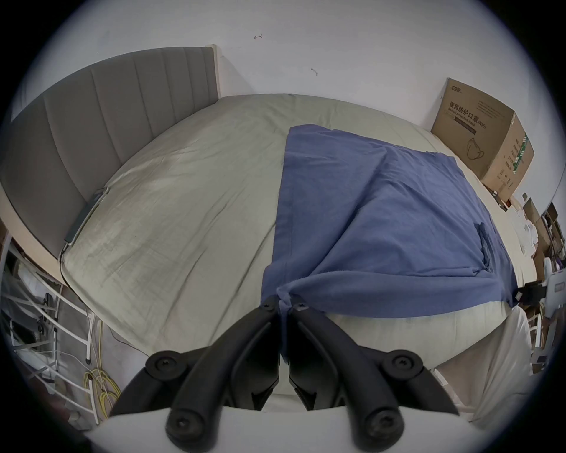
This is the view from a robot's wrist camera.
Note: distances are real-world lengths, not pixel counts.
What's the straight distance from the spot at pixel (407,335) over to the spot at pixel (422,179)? 32.0 centimeters.
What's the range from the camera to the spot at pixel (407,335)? 11.3 centimeters.
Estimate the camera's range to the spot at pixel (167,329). 11.3 centimeters.
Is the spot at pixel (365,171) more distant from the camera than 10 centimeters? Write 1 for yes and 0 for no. 1
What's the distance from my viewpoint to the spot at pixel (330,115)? 51.3 centimeters.
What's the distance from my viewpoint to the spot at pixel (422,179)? 27.3 centimeters.
